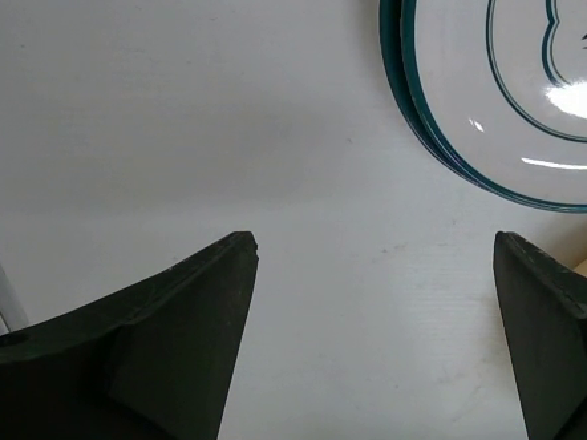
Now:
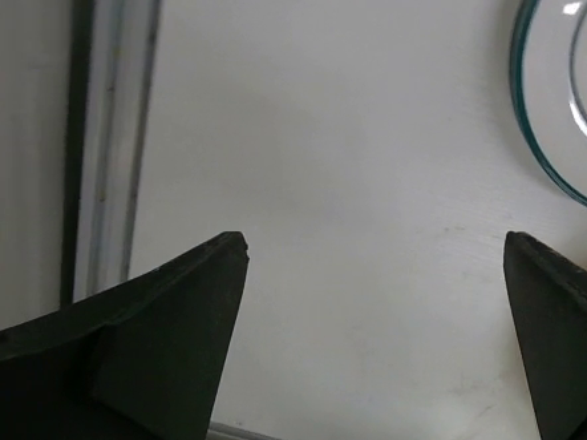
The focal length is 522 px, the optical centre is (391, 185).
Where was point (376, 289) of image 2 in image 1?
[327, 320]
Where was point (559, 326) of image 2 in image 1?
on the gripper
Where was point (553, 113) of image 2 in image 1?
[477, 116]
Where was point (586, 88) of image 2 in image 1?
[515, 73]
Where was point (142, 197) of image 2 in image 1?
[26, 298]
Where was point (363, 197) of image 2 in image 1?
[277, 242]
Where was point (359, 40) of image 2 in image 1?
[199, 76]
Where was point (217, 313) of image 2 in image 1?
on the gripper
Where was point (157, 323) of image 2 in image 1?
on the gripper
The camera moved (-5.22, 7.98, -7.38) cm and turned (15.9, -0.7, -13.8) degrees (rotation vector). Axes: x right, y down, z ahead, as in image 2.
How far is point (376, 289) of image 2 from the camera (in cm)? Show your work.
In image 1: (327, 320)
Lens distortion: small
Without the rotation = (327, 320) rotated by (-15.9, 0.7, 13.8) degrees = (274, 467)
Shift in y = 467 − 289 = 178 px
Pixels from centre = 467 − 185 = 282 px
Depth = (focal length × move down − pixels from centre × move ahead) ÷ shift = (522 × 7.98 − 282 × (-7.38)) ÷ 178 = (4165.56 − (-2081.16)) ÷ 178 = 6246.72 ÷ 178 = 35.1 cm
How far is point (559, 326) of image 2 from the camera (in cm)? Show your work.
In image 1: it moves with the camera, so can't triangulate
Depth ≈ 10.0 cm
